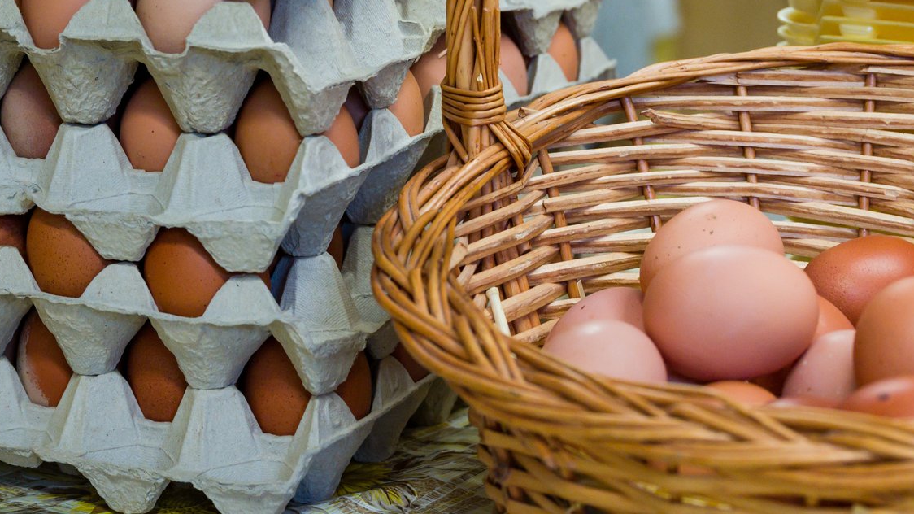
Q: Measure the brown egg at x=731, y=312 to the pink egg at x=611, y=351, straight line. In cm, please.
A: 4.7 cm
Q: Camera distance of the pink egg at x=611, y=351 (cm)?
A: 70.2 cm
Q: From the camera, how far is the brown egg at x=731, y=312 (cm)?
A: 72.0 cm
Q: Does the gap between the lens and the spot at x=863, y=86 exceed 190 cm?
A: no
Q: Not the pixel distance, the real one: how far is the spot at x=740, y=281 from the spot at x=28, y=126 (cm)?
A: 26.3 cm
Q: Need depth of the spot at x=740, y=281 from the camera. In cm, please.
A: 72.3 cm
